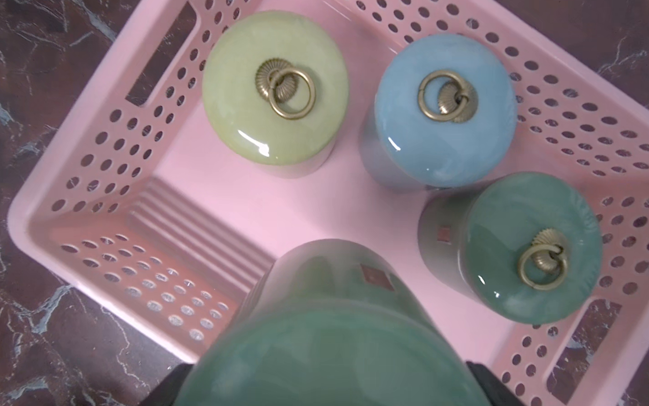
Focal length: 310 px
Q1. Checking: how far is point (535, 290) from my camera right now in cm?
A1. It's roughly 16.2 cm from the lens.

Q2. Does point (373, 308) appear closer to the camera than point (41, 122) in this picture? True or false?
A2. true

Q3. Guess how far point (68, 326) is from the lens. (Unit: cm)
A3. Estimated at 24.9 cm.

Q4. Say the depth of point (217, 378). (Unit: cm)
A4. 6.7 cm, roughly.

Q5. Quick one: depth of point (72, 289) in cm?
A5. 25.0 cm, roughly.

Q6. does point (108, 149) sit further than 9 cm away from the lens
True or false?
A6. true

